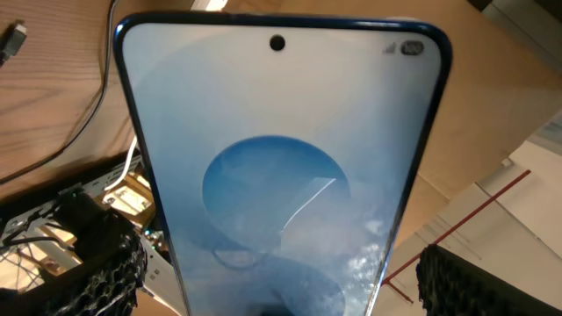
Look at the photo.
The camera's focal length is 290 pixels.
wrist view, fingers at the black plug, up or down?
up
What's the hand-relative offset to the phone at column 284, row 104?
right by 1 mm, up by 53 mm and back by 2 mm
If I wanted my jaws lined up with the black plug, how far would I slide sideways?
left by 244 mm
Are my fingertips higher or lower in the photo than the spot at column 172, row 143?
lower
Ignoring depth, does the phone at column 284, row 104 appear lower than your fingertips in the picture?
no
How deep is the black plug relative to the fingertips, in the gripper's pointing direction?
about 209 mm
